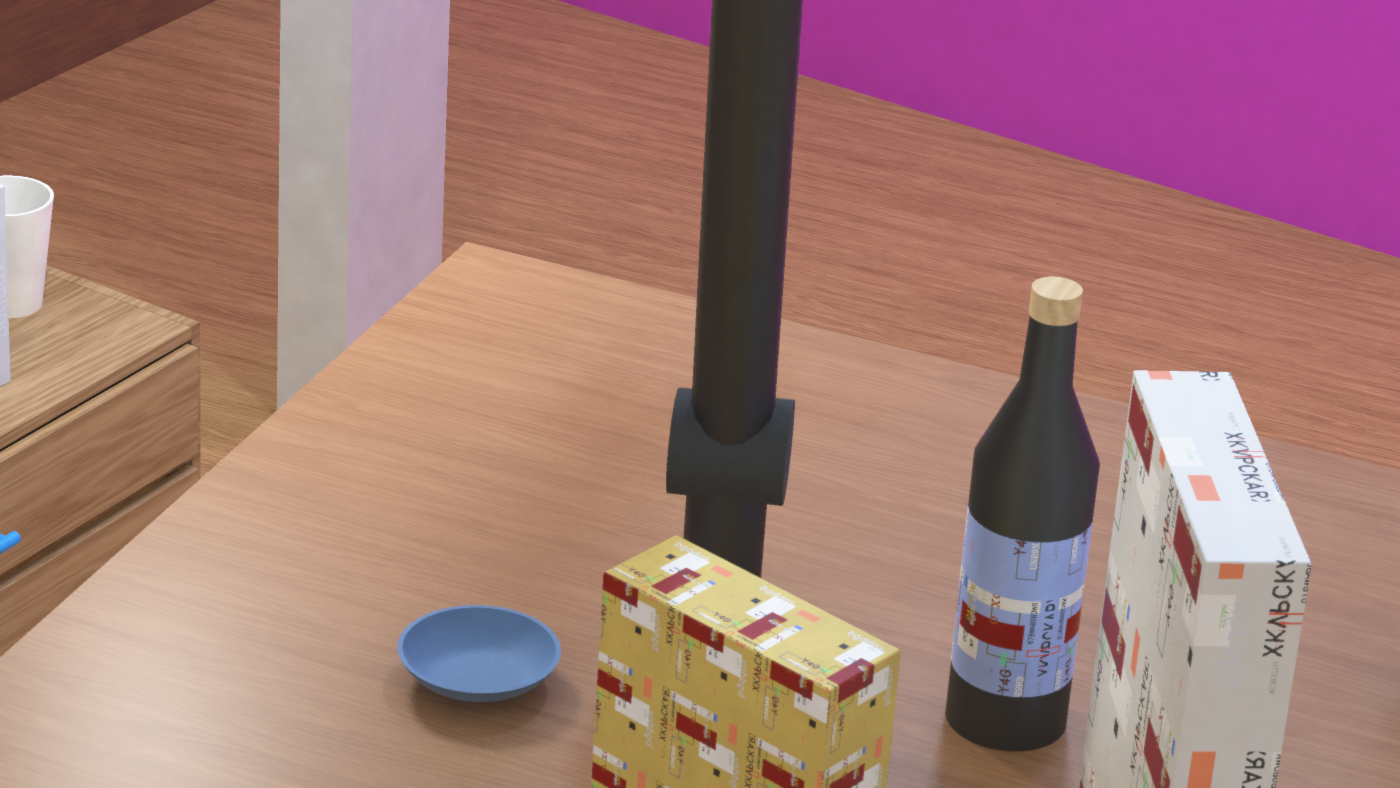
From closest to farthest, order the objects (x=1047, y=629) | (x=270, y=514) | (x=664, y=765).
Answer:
(x=664, y=765) → (x=1047, y=629) → (x=270, y=514)

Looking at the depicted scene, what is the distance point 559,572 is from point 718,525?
0.604 ft

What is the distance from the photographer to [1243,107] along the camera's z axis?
510.8 centimetres

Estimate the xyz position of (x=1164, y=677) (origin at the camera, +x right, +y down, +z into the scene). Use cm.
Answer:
(25.2, 15.4, 204.7)

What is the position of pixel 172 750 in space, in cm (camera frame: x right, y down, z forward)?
(-31.7, 21.4, 226.6)

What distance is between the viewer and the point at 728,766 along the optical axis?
6.751ft

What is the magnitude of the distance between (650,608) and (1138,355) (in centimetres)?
278.0

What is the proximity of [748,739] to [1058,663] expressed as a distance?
32.5 cm

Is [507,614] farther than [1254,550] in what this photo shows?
Yes

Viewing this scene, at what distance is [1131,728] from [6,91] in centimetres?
338.5

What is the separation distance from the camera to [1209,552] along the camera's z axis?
1.963 meters

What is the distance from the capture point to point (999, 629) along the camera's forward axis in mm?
2282

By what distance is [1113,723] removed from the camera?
2.177m

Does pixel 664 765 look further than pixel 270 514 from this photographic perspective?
No

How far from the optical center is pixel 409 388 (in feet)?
8.796

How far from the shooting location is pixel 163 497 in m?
3.365

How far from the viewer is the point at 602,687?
6.916 ft
